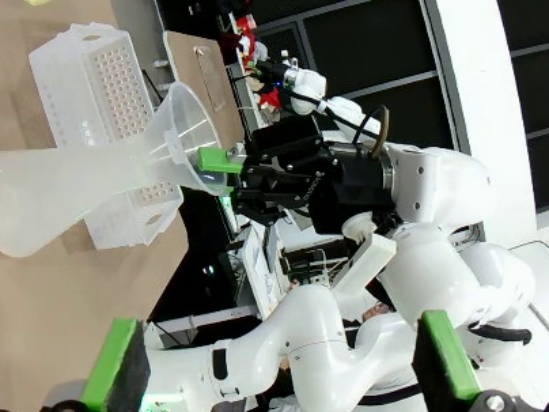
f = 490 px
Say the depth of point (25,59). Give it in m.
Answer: 0.530 m
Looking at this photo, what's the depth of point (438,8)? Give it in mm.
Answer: 4156 mm
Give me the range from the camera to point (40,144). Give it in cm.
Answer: 53.3 cm
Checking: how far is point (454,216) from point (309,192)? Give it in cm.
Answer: 15.5 cm
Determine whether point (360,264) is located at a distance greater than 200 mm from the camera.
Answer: Yes
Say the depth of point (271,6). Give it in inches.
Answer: 169.2 in
